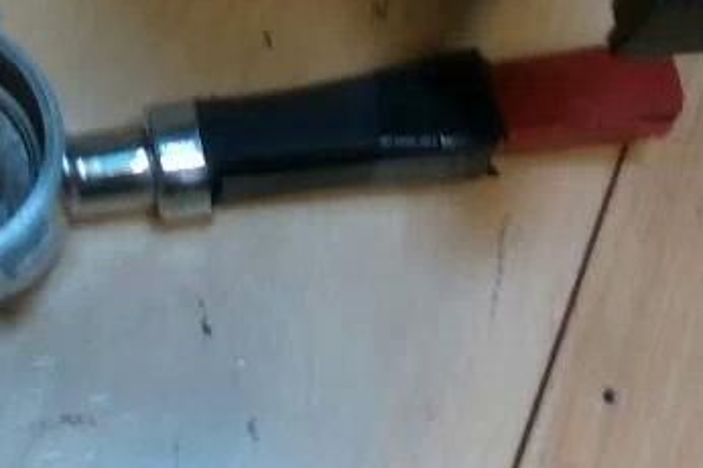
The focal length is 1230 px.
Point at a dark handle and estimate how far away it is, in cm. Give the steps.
Location: (419, 121)
Endpoints: (209, 162), (496, 106)
Span in pixels = √((496 − 209)² + (162 − 106)²) = 292 px
Real span ≈ 7.1 cm
Depth = focal length × real span ÷ span in pixels = 1230 × 7.1 ÷ 292 = 29.9 cm
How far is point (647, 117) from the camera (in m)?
0.30
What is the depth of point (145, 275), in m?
0.29
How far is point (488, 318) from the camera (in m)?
0.30
